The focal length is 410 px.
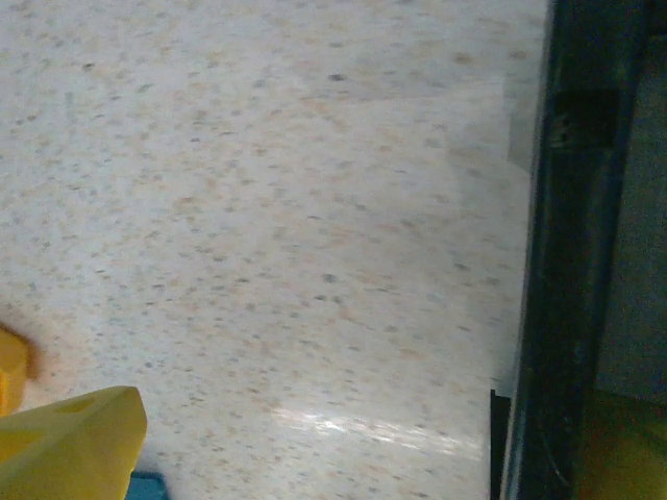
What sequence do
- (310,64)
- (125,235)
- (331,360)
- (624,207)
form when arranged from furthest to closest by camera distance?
(125,235) → (331,360) → (310,64) → (624,207)

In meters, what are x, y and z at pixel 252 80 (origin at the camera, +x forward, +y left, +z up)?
(0.144, 0.029, 0.062)

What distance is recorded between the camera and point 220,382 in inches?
7.28

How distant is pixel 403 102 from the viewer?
0.13 m

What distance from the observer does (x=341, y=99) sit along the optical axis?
0.14 meters

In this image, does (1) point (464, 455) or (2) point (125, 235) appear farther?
(2) point (125, 235)

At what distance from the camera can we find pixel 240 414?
0.18 m

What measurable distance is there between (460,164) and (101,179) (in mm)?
152

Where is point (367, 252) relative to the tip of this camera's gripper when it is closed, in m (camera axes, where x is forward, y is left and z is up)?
(0.052, -0.010, 0.035)

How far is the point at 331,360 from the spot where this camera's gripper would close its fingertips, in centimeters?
6.9

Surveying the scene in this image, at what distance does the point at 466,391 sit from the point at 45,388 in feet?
0.77

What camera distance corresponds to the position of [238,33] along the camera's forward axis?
0.466 ft

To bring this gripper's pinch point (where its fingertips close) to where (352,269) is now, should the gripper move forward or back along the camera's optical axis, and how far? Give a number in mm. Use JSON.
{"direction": "forward", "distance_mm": 55}

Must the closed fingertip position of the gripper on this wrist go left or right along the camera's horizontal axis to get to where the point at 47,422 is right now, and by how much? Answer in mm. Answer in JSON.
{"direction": "left", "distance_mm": 53}

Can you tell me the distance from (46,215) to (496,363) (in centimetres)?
21.3

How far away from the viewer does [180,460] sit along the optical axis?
20.8 centimetres

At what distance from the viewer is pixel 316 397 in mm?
168

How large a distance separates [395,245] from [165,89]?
4.24 inches

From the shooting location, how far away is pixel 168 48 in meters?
0.15

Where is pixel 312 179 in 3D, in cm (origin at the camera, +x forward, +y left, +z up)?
(14.5, 0.8, 2.7)

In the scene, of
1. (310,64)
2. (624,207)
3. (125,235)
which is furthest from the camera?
(125,235)

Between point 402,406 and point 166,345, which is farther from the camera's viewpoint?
point 166,345

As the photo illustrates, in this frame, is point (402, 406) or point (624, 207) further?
point (402, 406)

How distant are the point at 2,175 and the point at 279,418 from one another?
7.17 inches

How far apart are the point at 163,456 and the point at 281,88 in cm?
19.2

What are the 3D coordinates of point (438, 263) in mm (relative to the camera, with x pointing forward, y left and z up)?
(137, -35, -3)

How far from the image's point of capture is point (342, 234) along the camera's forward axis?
14.7 cm
